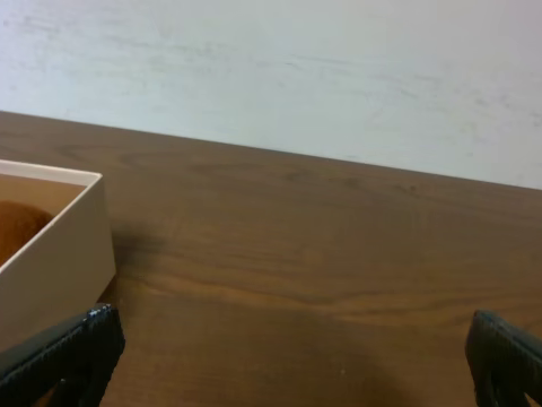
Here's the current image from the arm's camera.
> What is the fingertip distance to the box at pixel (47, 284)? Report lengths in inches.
My estimate: 7.8 in.
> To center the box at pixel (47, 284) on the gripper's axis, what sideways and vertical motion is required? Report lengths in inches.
Shift 5.9 in left and 2.7 in down.
